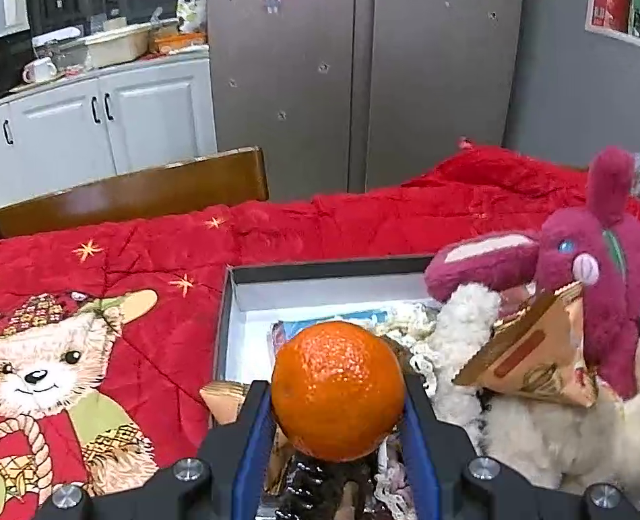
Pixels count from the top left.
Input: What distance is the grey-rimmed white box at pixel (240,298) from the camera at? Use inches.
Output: About 11.0 inches from the camera.
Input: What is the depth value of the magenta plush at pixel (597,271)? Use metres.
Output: Depth: 0.190 metres.
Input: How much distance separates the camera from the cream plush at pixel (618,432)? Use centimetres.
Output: Around 14.4 centimetres.
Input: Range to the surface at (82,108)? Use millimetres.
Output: Estimated at 1339 millimetres.
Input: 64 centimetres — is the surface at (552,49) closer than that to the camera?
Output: no
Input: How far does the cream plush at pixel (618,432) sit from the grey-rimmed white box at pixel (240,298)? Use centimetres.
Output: I'd say 24.1 centimetres.
